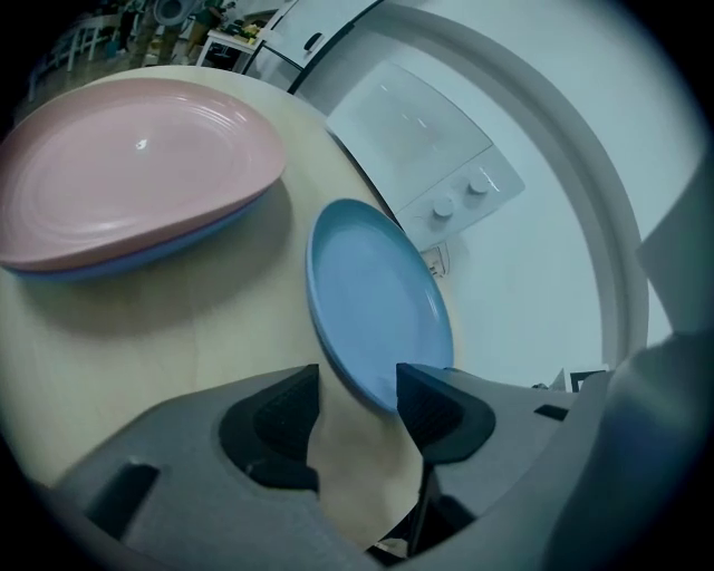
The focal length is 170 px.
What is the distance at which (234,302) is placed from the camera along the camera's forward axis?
3.71 inches

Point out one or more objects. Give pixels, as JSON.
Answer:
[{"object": "bluish plate", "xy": [145, 259]}, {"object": "pink plate", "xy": [122, 166]}]

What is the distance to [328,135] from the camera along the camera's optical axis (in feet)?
1.193

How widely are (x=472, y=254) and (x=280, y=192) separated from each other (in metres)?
0.688

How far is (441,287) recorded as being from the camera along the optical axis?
0.437 meters

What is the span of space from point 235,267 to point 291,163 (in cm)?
18.7

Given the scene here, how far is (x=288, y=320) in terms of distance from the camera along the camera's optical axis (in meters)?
0.116

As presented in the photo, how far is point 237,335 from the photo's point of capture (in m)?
0.087

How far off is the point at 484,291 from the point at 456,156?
556 mm

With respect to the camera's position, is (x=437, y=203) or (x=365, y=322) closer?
(x=365, y=322)

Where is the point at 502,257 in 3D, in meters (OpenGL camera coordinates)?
(0.557, 0.099, -0.523)

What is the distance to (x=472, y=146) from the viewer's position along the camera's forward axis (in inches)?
8.42

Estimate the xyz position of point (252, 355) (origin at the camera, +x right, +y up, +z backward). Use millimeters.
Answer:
(-64, -44, -89)

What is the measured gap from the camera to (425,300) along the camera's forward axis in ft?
0.748

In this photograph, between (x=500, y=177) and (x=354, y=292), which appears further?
(x=500, y=177)

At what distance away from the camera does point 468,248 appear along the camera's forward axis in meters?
0.592

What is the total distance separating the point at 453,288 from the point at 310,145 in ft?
2.303
